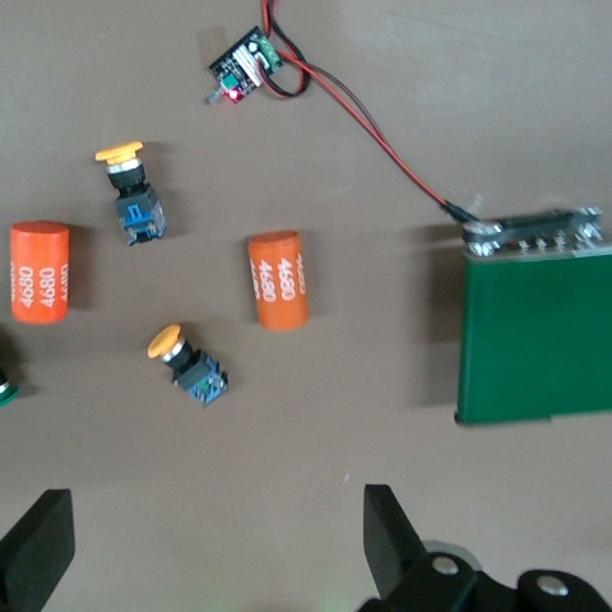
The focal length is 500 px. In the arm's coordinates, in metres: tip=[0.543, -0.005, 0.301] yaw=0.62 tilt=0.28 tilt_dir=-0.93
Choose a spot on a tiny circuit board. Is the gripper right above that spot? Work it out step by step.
Tiny circuit board: at (236, 70)
Going straight down, the gripper lands at: (238, 258)
Offset right in the picture ≈ 0.003 m
Offset up in the picture ≈ 0.155 m
Picture right, in the arm's axes = (cos(yaw), sin(yaw)) = (cos(0.62), sin(0.62)) = (0.814, 0.581)
Picture up, in the arm's axes = (-sin(yaw), cos(yaw)) = (-0.581, 0.814)
Move = offset right × picture right + offset up × picture up = 0.003 × (0.814, 0.581) + 0.155 × (-0.581, 0.814) = (-0.088, 0.128) m
New position = tip + move = (0.543, -0.005) + (-0.088, 0.128) = (0.455, 0.123) m
Length of the move = √((-0.088)² + 0.128²) = 0.155 m
Lined up (within 0.02 m)? 0.155 ≥ 0.02, so no
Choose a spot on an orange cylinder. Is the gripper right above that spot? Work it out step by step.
Orange cylinder: at (40, 242)
Going straight down, the gripper lands at: (238, 258)
Offset right in the picture ≈ -0.161 m
Offset up in the picture ≈ 0.028 m
Picture right, in the arm's axes = (cos(yaw), sin(yaw)) = (cos(0.62), sin(0.62)) = (0.814, 0.581)
Picture up, in the arm's axes = (-sin(yaw), cos(yaw)) = (-0.581, 0.814)
Move = offset right × picture right + offset up × picture up = -0.161 × (0.814, 0.581) + 0.028 × (-0.581, 0.814) = (-0.147, -0.071) m
New position = tip + move = (0.543, -0.005) + (-0.147, -0.071) = (0.396, -0.076) m
Length of the move = √((-0.147)² + (-0.071)²) = 0.163 m
Lined up (within 0.02 m)? 0.163 ≥ 0.02, so no
